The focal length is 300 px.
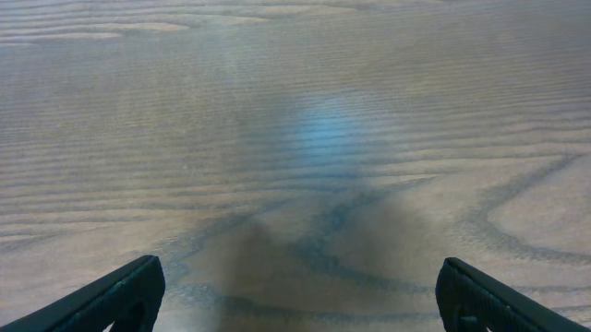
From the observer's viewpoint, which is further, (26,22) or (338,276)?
(26,22)

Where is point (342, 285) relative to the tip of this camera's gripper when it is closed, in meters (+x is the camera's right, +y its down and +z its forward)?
(0.028, 0.037, 0.084)

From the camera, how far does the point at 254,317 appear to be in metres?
0.171

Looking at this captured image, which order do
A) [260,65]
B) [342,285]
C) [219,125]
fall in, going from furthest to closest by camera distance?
1. [260,65]
2. [219,125]
3. [342,285]

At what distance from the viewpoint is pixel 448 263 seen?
90 mm

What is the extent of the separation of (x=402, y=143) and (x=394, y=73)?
0.069 m

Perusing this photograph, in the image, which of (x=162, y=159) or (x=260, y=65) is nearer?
(x=162, y=159)

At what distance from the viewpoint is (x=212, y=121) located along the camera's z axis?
0.230m

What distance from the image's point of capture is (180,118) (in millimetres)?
231

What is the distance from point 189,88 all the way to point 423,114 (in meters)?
0.187

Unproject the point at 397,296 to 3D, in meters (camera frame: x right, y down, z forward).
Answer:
(0.059, 0.077, 0.176)

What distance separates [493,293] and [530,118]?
8.79 inches

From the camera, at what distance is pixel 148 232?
0.191m

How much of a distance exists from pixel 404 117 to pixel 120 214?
0.214 meters

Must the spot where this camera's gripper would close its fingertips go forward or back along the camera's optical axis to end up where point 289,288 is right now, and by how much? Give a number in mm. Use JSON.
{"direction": "forward", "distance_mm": 83}

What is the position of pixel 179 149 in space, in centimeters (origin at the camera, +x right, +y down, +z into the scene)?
(-8.6, -1.2, 21.8)

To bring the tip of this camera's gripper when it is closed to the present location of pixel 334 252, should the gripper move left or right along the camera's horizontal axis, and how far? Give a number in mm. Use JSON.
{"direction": "right", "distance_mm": 24}

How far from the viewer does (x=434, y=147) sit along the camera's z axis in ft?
0.725

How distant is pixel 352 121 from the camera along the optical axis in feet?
0.756

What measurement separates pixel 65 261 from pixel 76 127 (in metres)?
0.101

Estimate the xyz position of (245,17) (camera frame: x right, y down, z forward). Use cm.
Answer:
(-5.0, -14.1, 28.1)

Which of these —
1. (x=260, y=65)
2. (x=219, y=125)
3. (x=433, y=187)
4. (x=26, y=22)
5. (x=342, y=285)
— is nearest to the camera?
(x=342, y=285)

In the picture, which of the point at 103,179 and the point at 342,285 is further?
the point at 103,179

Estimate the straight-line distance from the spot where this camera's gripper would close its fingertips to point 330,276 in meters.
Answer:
0.094

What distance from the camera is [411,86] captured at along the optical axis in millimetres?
246

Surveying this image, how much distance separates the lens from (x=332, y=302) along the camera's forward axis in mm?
174

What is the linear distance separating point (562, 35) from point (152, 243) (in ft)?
1.262
